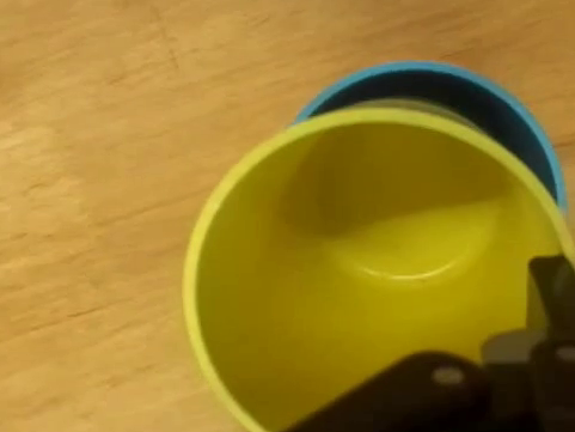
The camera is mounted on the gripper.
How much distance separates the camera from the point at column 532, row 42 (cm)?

31.2 cm

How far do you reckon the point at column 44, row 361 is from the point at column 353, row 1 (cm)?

17.9 cm

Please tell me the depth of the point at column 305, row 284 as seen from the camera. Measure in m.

0.239 m

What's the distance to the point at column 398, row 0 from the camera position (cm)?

31.4 cm

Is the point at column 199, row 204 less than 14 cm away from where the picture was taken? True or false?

false

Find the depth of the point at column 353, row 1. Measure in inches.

12.4 in

